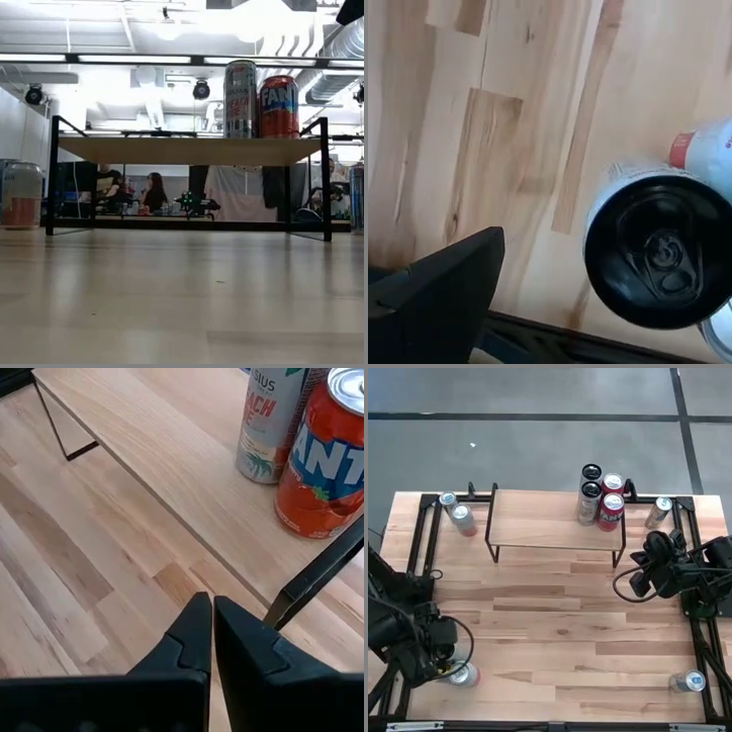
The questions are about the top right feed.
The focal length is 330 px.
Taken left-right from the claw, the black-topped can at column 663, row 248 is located 0.5 inches to the right.
